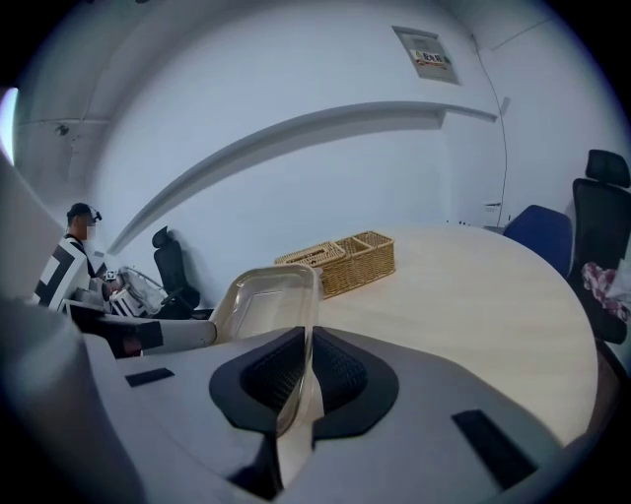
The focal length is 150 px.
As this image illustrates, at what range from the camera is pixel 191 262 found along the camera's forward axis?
50.05 inches

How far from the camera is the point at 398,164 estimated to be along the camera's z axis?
0.868 meters

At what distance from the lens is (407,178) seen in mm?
897

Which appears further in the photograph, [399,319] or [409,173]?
[409,173]

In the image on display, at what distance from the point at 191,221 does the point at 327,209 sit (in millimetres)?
1207

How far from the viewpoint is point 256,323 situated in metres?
0.137

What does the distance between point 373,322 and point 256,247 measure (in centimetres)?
109.2

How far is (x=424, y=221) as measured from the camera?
100.1 centimetres

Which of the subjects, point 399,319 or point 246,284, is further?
point 399,319

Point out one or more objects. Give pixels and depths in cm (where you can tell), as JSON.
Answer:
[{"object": "container", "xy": [264, 305], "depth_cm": 14.5}, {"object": "person", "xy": [67, 268]}]

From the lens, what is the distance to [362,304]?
0.977 feet

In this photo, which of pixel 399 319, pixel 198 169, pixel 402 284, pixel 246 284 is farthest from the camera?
pixel 198 169

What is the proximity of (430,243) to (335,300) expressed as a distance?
393mm

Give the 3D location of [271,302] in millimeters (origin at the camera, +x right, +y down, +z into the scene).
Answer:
(-44, 53, 146)

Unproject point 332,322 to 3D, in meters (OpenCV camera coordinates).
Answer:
(0.037, 0.139, 0.275)

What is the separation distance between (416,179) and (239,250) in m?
1.499

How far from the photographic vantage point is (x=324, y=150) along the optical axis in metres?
0.876

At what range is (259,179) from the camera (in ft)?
3.183
